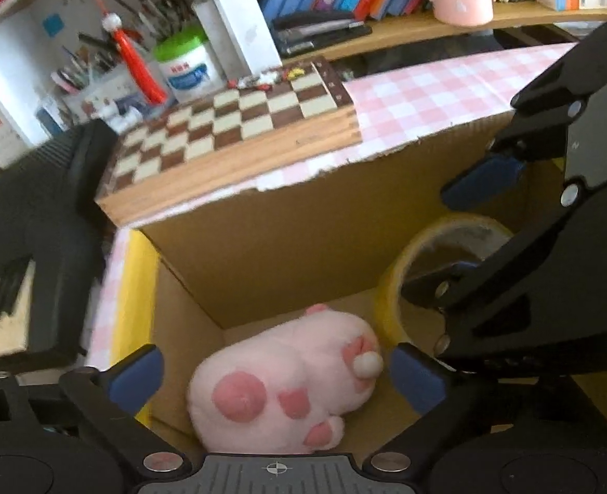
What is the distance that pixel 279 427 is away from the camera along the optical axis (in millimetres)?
163

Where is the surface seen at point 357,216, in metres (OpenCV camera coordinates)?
(0.029, -0.017, 0.210)

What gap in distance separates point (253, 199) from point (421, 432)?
0.15 metres

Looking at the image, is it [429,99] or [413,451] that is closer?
[413,451]

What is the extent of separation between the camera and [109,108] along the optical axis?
0.56 metres

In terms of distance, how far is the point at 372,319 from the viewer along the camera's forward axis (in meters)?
0.25

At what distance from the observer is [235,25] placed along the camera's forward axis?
0.40 meters

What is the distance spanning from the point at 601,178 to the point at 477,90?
1.187 ft

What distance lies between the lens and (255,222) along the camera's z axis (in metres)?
0.20

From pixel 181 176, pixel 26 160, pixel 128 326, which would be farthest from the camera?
pixel 26 160

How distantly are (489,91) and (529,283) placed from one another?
37.5cm

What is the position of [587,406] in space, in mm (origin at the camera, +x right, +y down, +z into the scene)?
(68, 37, 68)

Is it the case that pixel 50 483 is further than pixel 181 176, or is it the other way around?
pixel 181 176

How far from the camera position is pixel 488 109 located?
362mm

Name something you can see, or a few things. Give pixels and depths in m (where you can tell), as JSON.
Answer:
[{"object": "wooden chessboard", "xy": [225, 140], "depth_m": 0.362}, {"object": "yellow tape roll", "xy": [388, 295]}, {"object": "open cardboard box", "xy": [277, 239], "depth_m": 0.214}, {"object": "pink plush pig", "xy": [288, 384], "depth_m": 0.169}]

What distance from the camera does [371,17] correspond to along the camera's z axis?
47.9 cm

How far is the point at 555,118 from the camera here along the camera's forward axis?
117 mm

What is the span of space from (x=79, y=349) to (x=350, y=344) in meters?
0.29
